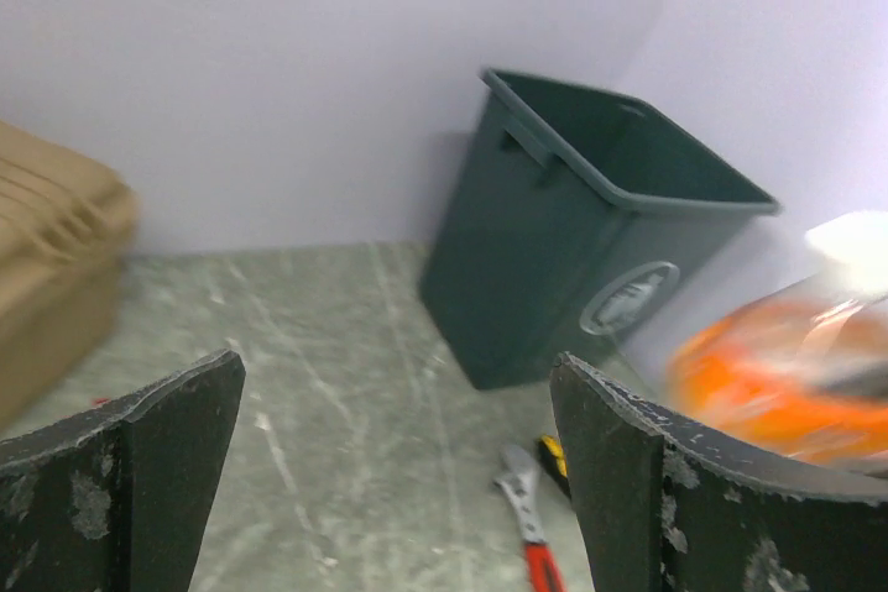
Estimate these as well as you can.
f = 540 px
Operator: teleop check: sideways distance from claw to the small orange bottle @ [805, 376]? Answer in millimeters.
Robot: right by 165mm
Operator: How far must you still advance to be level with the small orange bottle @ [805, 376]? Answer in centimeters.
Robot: 3.3cm
